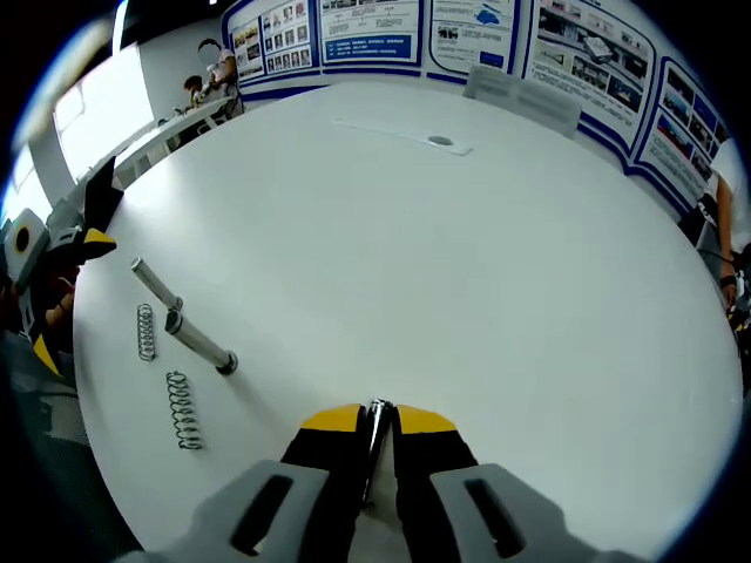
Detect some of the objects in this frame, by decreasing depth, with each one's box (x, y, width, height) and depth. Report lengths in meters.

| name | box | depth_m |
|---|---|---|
| white chair | [197, 108, 32, 27] | 1.425 |
| white plastic strip | [333, 118, 139, 38] | 0.320 |
| metal cylinder | [165, 310, 73, 65] | 0.124 |

